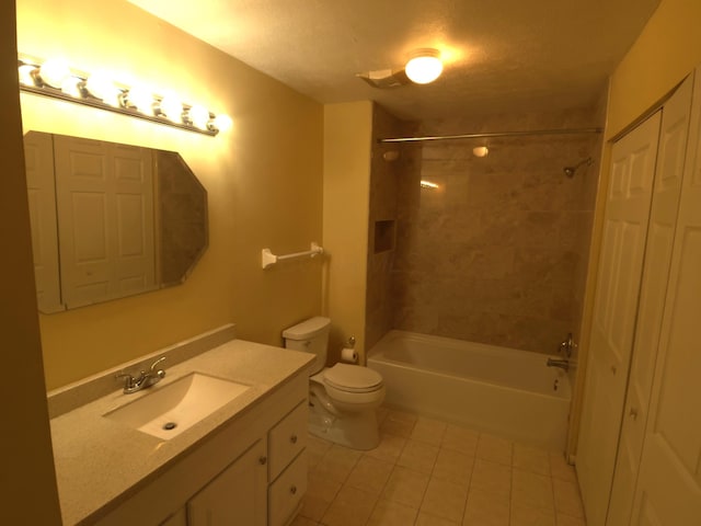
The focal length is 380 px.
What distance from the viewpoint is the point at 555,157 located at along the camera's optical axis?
297cm

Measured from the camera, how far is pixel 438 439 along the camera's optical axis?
260 centimetres

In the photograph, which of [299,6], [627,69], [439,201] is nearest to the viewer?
[299,6]

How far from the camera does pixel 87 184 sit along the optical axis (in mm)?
1374

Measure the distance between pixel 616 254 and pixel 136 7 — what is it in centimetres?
233

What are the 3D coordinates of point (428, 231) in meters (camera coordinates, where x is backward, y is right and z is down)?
(-3.44, 0.71, -0.28)

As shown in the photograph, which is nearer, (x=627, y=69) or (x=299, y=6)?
(x=299, y=6)

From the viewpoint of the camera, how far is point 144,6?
1.52 m

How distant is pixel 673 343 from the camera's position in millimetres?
1054

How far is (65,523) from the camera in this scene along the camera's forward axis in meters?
0.83

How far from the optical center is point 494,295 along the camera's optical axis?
3.29m

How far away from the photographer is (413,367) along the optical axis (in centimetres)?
290

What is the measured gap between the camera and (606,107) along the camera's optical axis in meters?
2.18

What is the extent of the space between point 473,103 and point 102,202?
8.05 ft

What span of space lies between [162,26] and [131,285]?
110cm

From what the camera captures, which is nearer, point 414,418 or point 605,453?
point 605,453

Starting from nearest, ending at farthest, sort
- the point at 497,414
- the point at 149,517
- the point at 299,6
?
1. the point at 149,517
2. the point at 299,6
3. the point at 497,414

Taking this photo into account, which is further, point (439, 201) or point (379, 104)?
point (439, 201)

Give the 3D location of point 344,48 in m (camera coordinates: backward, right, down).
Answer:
(-1.87, -0.03, -1.06)

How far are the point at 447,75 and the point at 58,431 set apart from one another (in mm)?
2411

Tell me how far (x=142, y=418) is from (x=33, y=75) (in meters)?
1.23

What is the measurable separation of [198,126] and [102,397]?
1.21 m

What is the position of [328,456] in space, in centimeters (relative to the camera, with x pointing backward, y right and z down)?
(-242, -14, 123)
